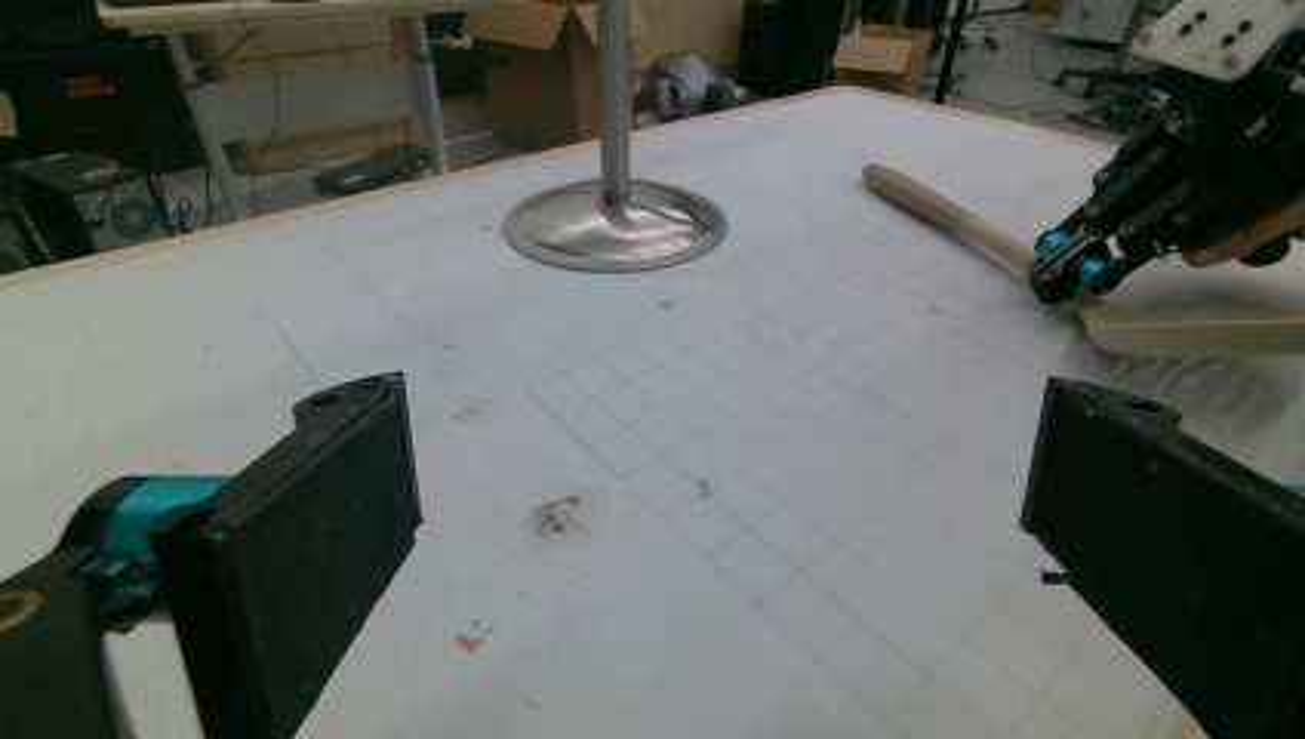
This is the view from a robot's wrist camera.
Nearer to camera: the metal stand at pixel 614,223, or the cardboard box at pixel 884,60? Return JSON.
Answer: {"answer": "metal stand"}
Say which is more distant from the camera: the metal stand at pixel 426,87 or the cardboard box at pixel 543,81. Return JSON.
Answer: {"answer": "cardboard box"}
